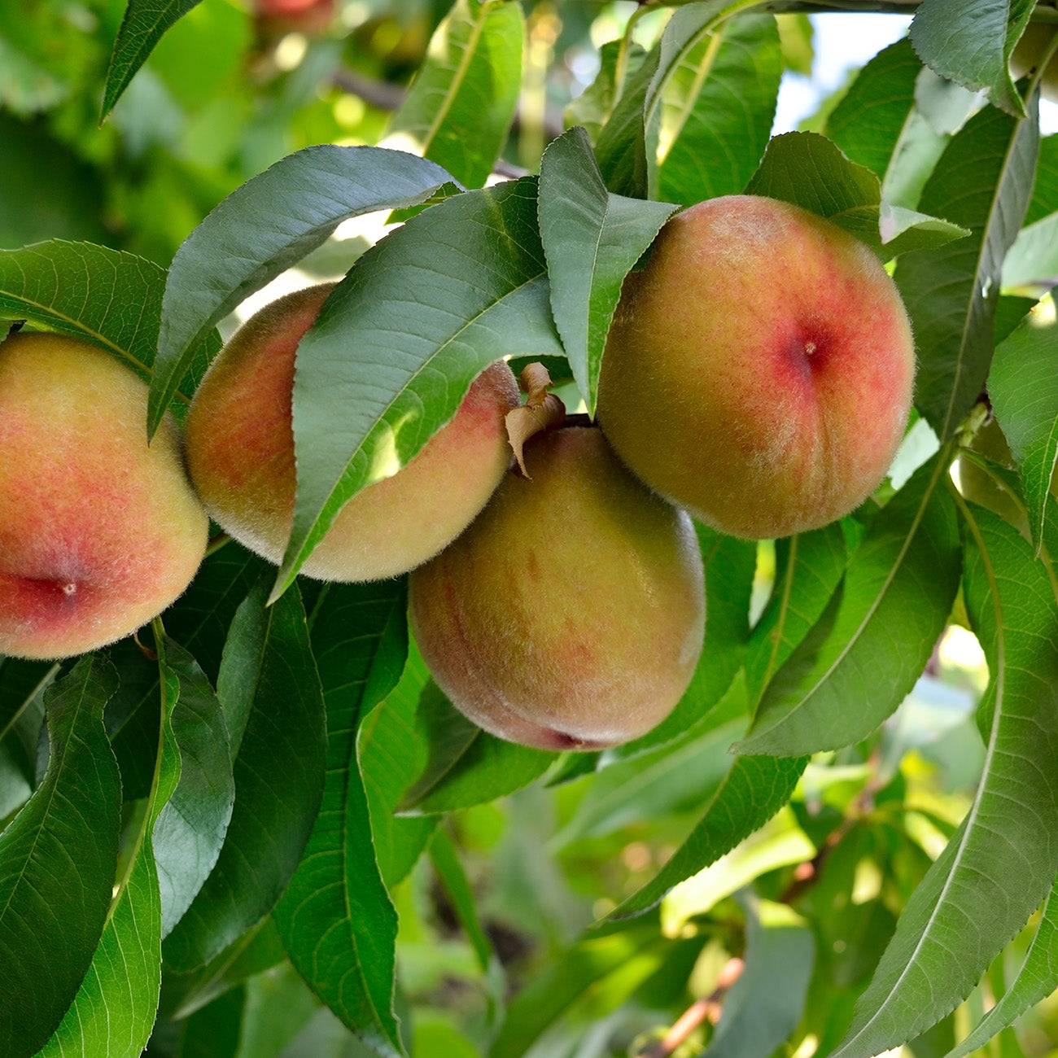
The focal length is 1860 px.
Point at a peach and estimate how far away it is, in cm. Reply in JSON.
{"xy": [757, 369], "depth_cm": 35.1}
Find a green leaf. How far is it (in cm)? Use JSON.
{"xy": [413, 344], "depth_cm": 33.3}
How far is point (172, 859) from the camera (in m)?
0.378
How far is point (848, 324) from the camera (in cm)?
36.0
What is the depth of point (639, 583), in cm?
38.3
